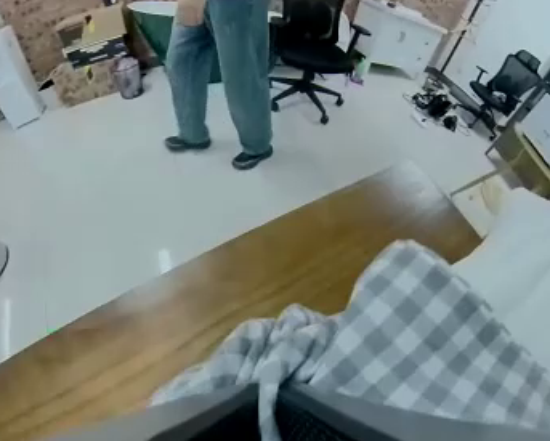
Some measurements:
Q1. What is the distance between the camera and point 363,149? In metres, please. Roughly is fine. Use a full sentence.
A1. The estimated depth of point 363,149 from the camera is 1.88 metres.

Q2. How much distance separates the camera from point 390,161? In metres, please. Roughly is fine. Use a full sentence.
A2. From the viewpoint of this photo, point 390,161 is 1.87 metres away.

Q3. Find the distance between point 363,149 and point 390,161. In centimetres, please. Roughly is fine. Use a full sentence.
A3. The straight-line distance between point 363,149 and point 390,161 is 24 centimetres.

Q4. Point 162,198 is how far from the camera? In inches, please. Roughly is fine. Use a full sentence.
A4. The camera sees point 162,198 at a depth of 54 inches.

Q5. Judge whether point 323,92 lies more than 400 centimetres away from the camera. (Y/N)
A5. N

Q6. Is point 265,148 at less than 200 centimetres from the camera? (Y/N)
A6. Y

